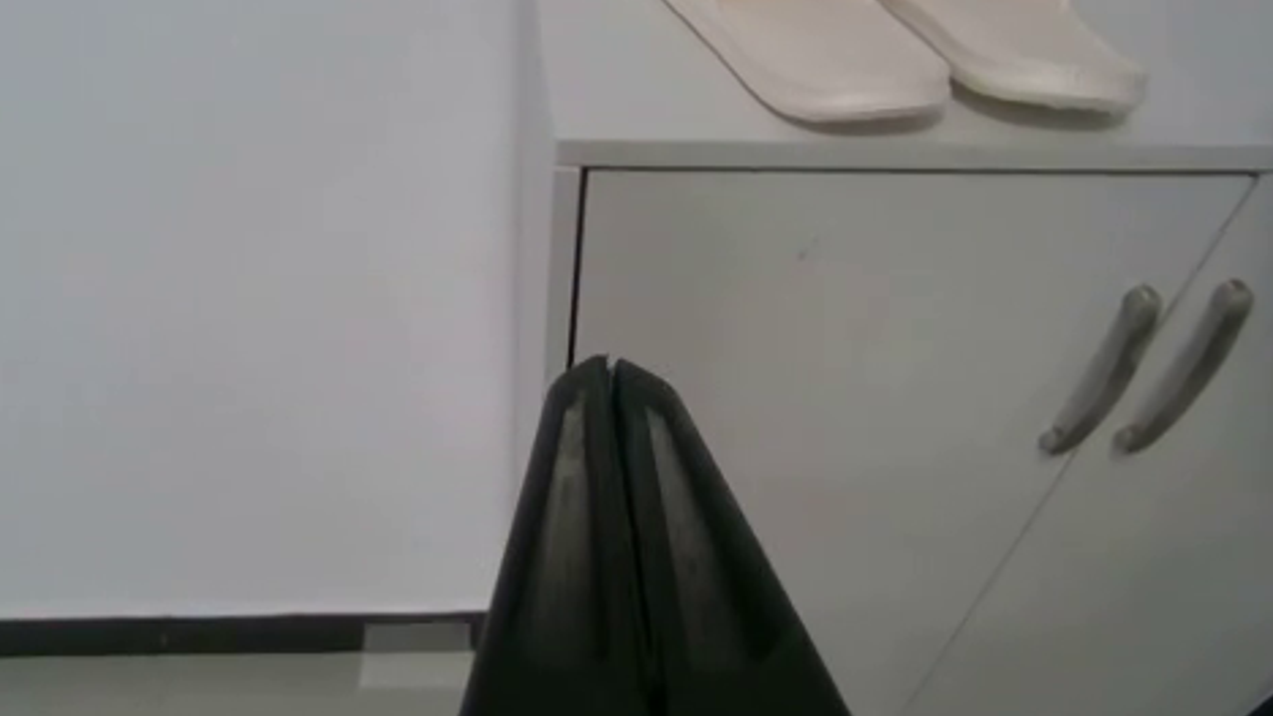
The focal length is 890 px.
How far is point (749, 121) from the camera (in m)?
0.261
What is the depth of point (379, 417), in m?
0.648
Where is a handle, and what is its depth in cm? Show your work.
Location: (1105, 379)
Endpoints: (1058, 453), (1155, 292)
Size in the image = √((1155 − 1058)² + (453 − 292)²) = 188 px
Physical size ≈ 7.3 cm
Depth = focal length × physical size / size in the image = 890 × 7.3 / 188 = 34.6 cm
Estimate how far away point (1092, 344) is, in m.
0.322
